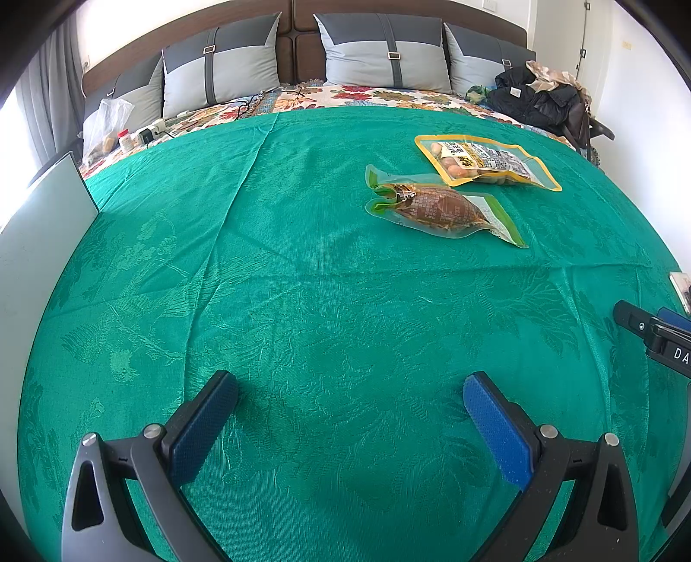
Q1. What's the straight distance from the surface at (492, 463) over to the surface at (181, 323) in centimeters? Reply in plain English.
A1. As the crow flies, the surface at (492, 463) to the surface at (181, 323) is 17.6 centimeters.

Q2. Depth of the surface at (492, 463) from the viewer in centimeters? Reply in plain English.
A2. Measured from the camera, the surface at (492, 463) is 8.9 centimeters away.

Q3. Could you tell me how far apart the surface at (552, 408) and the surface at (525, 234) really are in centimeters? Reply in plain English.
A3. The direct distance between the surface at (552, 408) and the surface at (525, 234) works out to 13.7 centimeters.

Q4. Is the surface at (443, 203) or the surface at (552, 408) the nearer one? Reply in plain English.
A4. For the surface at (443, 203) versus the surface at (552, 408), closer to the camera is the surface at (552, 408).

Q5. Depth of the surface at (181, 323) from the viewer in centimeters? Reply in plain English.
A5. The image puts the surface at (181, 323) at a depth of 13.1 centimeters.

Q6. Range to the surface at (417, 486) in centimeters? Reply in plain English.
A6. In camera coordinates, the surface at (417, 486) has a depth of 8.6 centimeters.

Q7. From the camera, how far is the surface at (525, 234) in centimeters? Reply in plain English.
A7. The distance between the lens and the surface at (525, 234) is 17.6 centimeters.

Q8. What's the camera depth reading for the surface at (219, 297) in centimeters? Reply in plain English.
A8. From where the picture was taken, the surface at (219, 297) is about 14.2 centimeters away.

